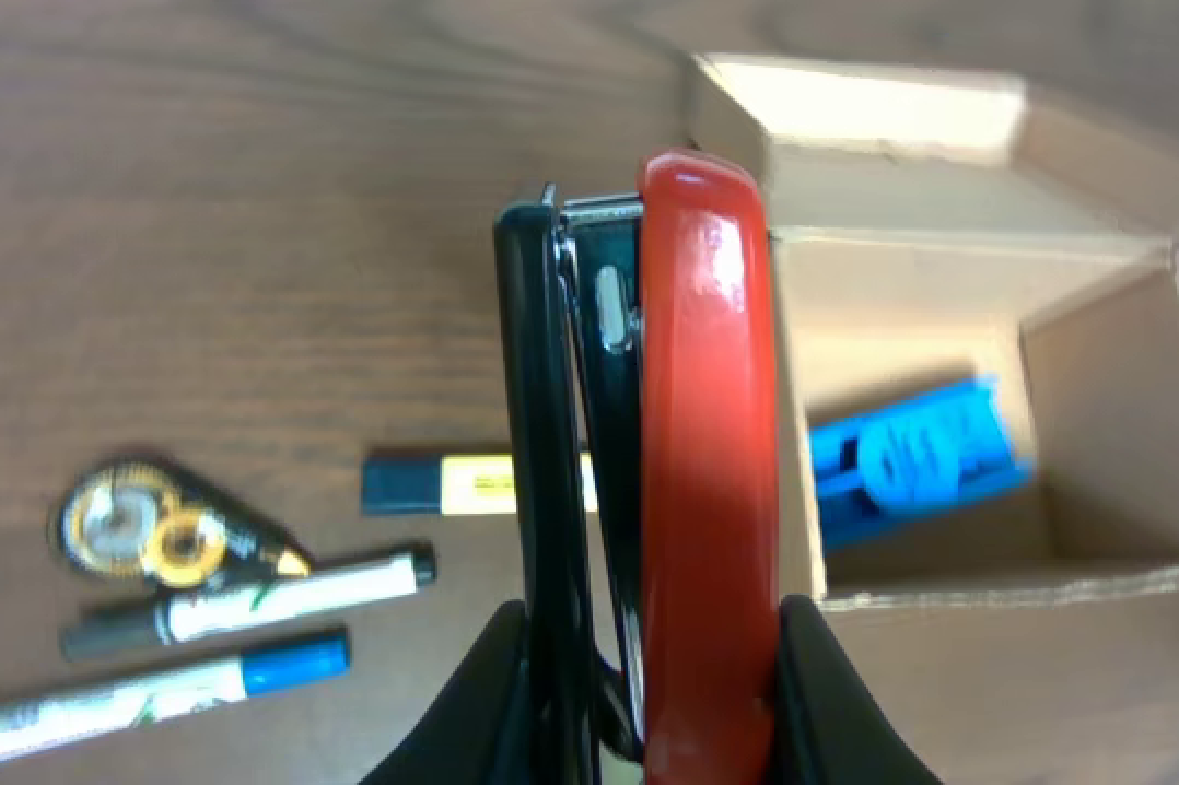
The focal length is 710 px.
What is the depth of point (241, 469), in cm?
30.6
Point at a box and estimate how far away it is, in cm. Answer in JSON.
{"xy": [987, 213], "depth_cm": 32.3}
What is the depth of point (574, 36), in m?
0.393
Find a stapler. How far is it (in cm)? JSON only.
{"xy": [729, 700], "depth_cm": 7.4}
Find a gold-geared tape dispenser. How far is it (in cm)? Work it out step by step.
Pixel: (145, 523)
Edge pixels: (174, 589), (192, 474)
Size in pixels = √((192 − 174)² + (589 − 474)²) = 116 px
True size ≈ 4.8 cm
Distance from the camera = focal length × true size / size in pixels = 710 × 4.8 / 116 = 29.4 cm
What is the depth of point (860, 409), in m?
0.372
